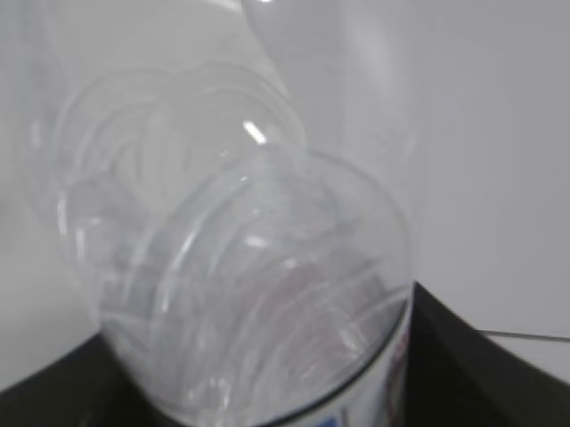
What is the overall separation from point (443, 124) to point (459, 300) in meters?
0.118

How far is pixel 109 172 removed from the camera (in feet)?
0.807

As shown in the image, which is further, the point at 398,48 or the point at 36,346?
the point at 398,48

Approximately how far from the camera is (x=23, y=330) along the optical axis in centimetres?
20.5

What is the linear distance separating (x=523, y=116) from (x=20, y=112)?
11.35 inches

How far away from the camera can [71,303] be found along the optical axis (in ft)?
0.740

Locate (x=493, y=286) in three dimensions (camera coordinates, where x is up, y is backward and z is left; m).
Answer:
(-0.057, -0.282, -0.133)

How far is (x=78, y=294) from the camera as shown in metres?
0.228

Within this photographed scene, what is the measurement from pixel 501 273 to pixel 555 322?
4.0 cm

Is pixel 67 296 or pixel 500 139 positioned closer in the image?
pixel 67 296

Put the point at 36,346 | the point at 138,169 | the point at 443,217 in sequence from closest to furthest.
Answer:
the point at 36,346 < the point at 138,169 < the point at 443,217

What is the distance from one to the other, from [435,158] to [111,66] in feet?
0.699

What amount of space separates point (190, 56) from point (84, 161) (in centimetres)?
9.1

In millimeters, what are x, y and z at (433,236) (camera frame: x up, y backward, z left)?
(-27, -301, -101)

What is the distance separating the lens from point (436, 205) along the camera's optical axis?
0.980 feet

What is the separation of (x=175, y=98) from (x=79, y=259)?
108mm

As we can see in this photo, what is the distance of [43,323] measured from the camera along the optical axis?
21.3 centimetres

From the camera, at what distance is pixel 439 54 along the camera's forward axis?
0.294 metres

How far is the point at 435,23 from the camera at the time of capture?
294mm

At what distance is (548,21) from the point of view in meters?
0.260

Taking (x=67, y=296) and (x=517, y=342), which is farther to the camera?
(x=517, y=342)

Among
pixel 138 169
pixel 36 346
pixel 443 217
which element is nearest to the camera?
pixel 36 346

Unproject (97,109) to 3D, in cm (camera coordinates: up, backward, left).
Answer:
(5.0, -25.1, 10.8)
